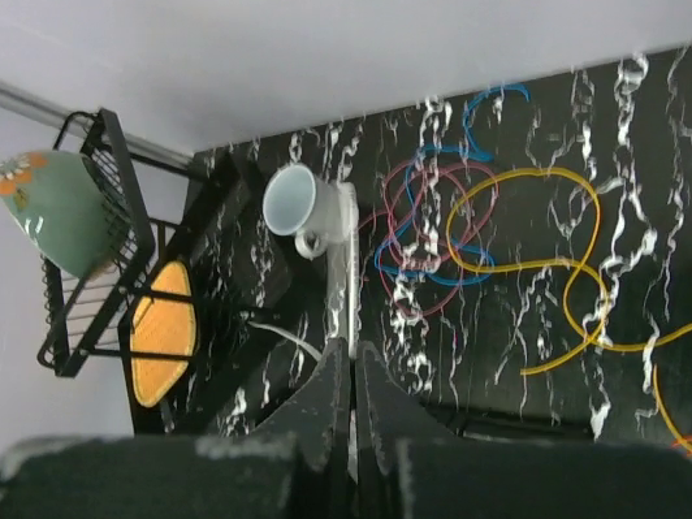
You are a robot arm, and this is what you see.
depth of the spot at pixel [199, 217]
82.1 cm.
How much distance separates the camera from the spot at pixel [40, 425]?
80.7 cm.
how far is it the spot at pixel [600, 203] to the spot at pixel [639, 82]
12.0 cm.
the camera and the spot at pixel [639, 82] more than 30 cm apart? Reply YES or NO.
YES.
